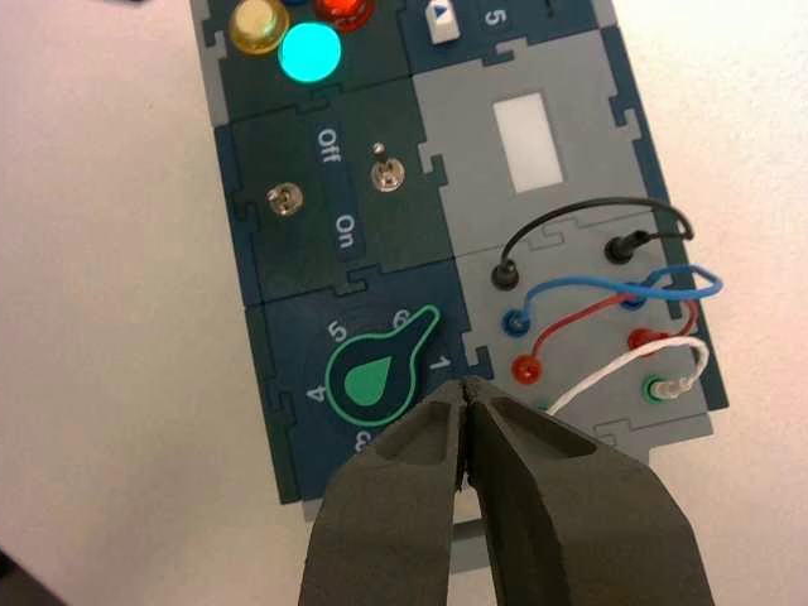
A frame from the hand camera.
**Question:** Quick question, how long is the small display in cm? Tell me briefly.
**Answer:** End to end, the small display spans about 4.8 cm.

**Question:** Estimate how far from the lens the small display is. [cm] Tell me briefly.
**Answer:** The camera depth at the small display is 27.0 cm.

**Question:** Edge to edge, how wide is the small display in cm? Answer in a sentence.
**Answer:** The real width of the small display is roughly 2.5 cm.

